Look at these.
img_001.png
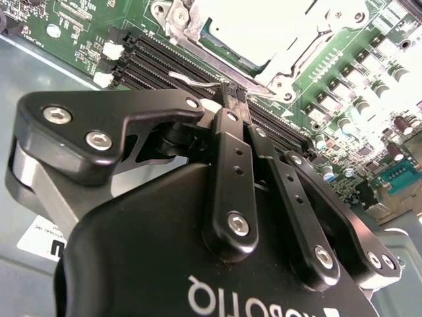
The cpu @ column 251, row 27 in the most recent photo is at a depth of 142 millimetres.
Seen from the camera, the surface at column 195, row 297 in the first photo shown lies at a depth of 56 millimetres.
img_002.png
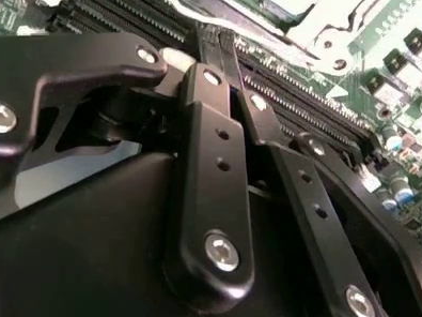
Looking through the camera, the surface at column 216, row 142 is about 97 millimetres away.
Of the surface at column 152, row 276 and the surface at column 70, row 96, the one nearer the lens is the surface at column 152, row 276.
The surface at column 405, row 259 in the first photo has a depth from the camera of 161 millimetres.
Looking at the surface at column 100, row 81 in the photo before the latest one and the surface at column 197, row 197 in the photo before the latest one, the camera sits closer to the surface at column 197, row 197 in the photo before the latest one.
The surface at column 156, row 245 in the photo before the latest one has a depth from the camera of 62 millimetres.
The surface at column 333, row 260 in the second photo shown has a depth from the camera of 85 millimetres.
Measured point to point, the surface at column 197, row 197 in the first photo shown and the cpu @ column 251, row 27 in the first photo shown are 107 millimetres apart.
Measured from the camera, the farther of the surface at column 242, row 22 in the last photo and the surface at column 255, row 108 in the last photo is the surface at column 242, row 22 in the last photo.
